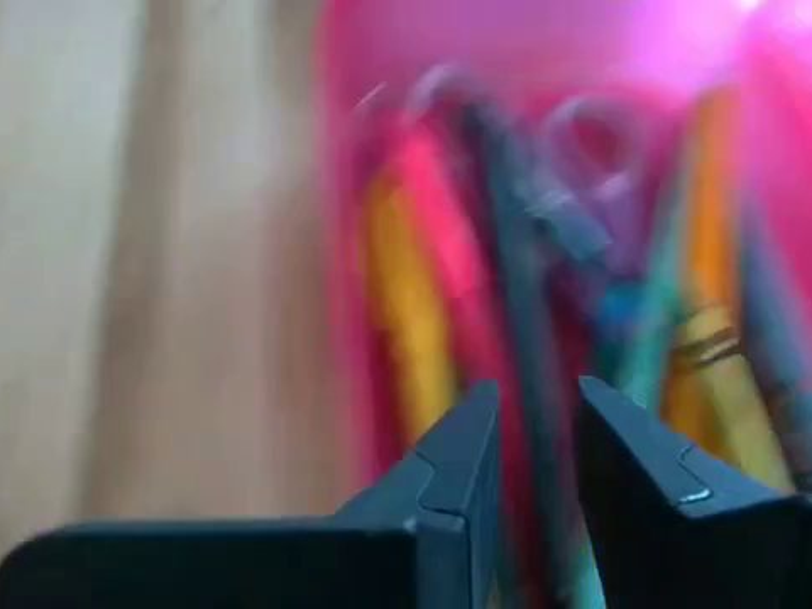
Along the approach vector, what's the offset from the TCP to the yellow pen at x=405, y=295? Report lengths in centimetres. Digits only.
3.3
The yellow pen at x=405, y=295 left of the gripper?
Yep.
